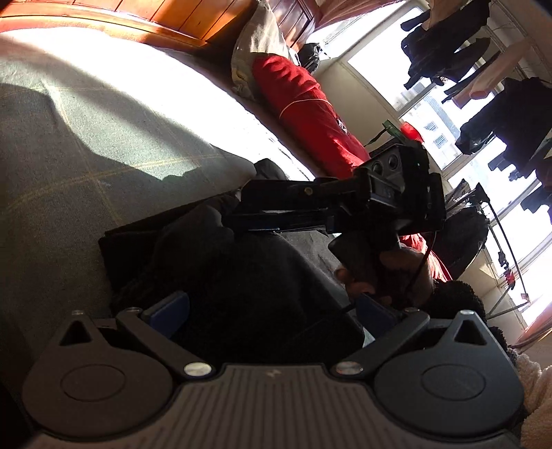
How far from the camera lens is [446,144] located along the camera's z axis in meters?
1.979

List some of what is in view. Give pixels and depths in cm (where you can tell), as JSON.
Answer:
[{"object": "bagged pillow", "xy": [259, 45], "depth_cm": 72.9}, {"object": "wooden headboard", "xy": [155, 17]}, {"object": "grey-green checked bed sheet", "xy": [69, 165], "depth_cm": 16.8}, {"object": "red jacket", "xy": [310, 103], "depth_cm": 78.8}, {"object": "dark garment", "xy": [241, 276]}]

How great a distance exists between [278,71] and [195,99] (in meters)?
0.474

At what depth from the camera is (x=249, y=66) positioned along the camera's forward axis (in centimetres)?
74.6

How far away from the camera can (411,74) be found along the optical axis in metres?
1.445

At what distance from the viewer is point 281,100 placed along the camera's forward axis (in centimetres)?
77.3

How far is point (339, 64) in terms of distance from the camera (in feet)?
6.708

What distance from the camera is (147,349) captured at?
2.65 inches

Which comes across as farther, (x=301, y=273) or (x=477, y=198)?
(x=477, y=198)

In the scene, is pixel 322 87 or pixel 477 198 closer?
pixel 477 198

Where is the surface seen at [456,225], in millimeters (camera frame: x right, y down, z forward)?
(1420, -66, 1627)

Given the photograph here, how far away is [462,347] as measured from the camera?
5.7 cm

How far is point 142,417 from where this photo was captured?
0.136 ft

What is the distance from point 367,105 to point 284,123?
1.754 meters

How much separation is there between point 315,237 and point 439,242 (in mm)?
1780

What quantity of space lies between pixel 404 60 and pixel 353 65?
1.718 ft

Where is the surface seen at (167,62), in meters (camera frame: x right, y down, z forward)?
(-0.250, -0.406, 0.474)

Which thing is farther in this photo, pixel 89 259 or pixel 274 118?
pixel 274 118
